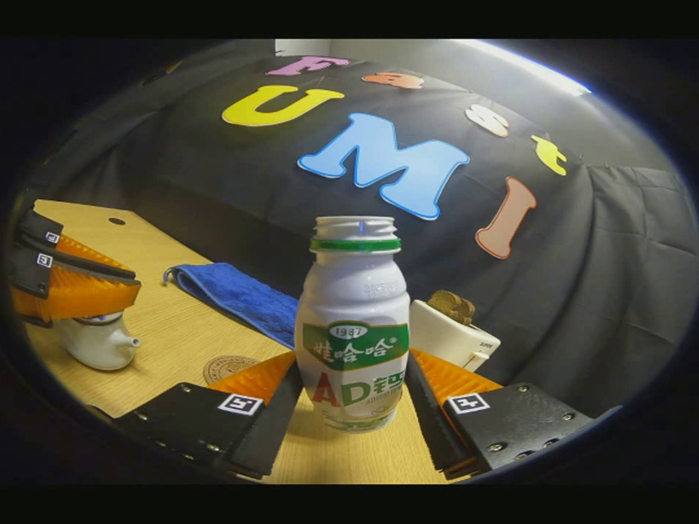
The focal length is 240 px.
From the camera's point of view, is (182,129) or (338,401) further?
(182,129)

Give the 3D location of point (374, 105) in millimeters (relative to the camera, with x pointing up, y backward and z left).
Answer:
(563, -600, -89)

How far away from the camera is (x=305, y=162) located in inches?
23.44

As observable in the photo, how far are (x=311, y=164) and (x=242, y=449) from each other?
2.184 feet

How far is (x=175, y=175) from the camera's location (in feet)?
1.703

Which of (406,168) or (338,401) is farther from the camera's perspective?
(406,168)

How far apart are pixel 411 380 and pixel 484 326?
64.4cm

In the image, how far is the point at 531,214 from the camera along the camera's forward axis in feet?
1.984

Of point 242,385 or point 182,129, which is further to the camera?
point 182,129

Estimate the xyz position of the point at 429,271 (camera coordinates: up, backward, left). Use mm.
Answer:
(-25, -608, -210)

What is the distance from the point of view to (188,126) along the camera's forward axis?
0.480m

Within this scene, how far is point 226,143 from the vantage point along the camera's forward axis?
21.56 inches

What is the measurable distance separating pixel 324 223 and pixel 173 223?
0.675 metres

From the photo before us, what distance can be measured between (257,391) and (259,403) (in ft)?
0.059

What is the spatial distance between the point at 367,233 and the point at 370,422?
0.118 metres

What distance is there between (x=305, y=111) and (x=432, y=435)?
80.5 centimetres

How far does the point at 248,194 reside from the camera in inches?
23.39

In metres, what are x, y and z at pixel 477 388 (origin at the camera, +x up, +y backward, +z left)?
(-0.064, -0.084, -0.061)

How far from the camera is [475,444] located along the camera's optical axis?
0.043 metres

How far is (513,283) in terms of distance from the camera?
61.3 centimetres

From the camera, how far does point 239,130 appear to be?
0.549 m
